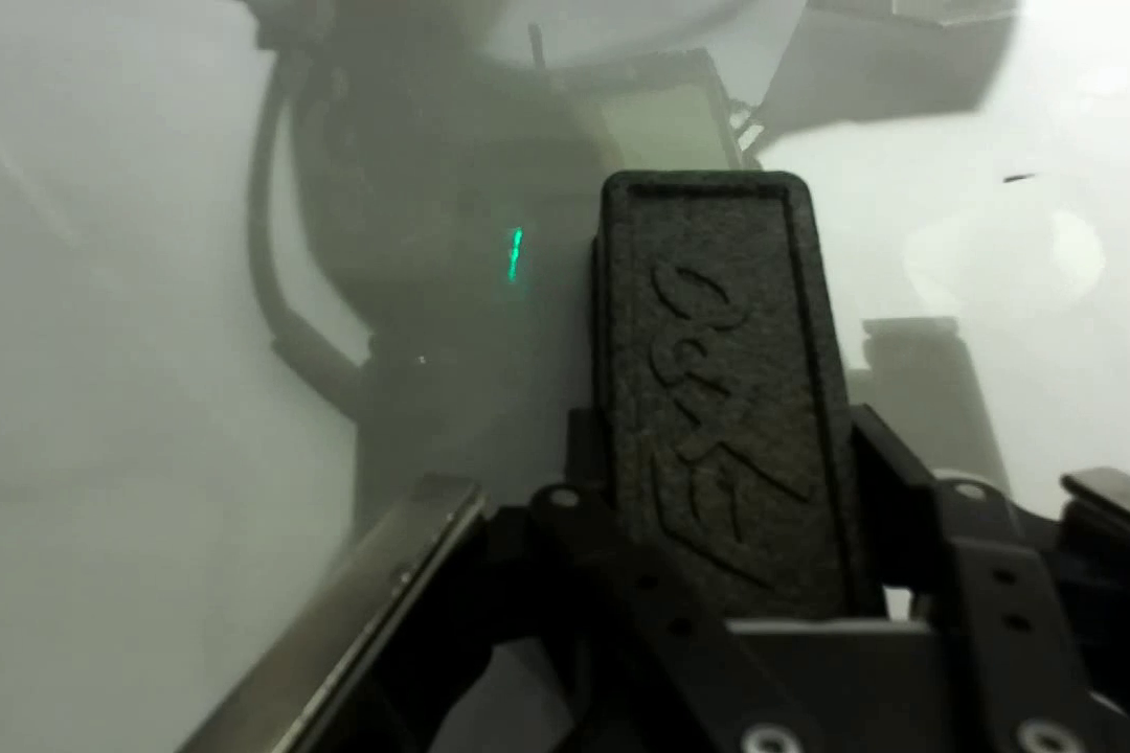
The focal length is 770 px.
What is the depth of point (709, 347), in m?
0.162
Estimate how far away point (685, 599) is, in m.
0.092
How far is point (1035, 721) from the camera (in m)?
0.071
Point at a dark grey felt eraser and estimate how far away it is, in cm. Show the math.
Location: (719, 367)
Edges: (606, 414), (843, 377)
Span in the image = sqrt((843 - 606)**2 + (414 - 377)**2) = 240 px
Actual span ~ 5.0 cm
Depth = focal length * actual span / span in the image = 770 * 5.0 / 240 = 16.0 cm
